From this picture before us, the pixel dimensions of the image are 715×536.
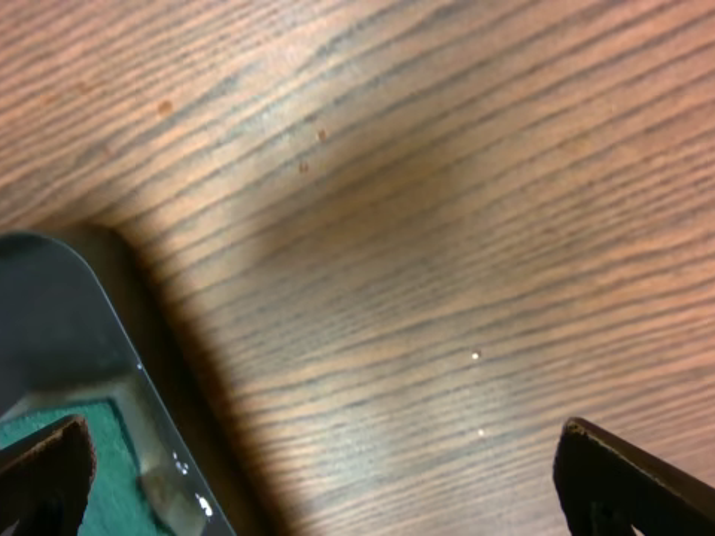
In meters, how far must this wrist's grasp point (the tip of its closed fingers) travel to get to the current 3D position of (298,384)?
0.128

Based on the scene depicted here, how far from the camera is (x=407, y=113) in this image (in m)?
0.185

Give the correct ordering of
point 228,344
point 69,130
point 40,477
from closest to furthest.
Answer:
point 40,477 → point 69,130 → point 228,344

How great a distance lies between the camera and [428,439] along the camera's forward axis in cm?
23.0

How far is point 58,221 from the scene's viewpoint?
19.4 centimetres

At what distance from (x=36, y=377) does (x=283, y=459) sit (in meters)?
0.122

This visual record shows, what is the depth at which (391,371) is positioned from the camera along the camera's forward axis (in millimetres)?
218

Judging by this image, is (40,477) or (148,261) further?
(148,261)

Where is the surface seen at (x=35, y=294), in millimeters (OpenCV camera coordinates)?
(-141, 11, 201)

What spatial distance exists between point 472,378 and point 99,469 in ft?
0.543

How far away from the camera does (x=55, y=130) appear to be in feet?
0.599

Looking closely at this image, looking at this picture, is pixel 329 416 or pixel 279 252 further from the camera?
pixel 329 416

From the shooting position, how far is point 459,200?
19.6 cm

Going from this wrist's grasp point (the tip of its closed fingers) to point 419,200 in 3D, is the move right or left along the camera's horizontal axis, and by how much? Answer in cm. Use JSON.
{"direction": "right", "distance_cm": 3.2}

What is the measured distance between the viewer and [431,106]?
184 mm

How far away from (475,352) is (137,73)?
0.179m

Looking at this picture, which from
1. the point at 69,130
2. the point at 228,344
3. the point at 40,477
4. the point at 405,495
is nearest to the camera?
the point at 40,477

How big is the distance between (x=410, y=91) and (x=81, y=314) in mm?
167

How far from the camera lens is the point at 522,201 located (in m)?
0.196

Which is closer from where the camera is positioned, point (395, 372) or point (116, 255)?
point (116, 255)

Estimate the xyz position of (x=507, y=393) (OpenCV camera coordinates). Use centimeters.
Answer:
(6.7, 5.7, 22.3)

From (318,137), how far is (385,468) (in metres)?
0.158

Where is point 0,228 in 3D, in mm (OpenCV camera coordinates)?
(-152, -17, 194)

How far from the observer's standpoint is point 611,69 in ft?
0.598

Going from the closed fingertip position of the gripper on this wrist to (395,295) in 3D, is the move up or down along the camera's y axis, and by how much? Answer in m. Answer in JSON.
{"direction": "up", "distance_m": 0.023}

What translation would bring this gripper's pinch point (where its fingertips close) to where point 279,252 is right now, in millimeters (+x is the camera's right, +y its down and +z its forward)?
(-26, -41, 106)

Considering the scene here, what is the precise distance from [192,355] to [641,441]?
0.210m
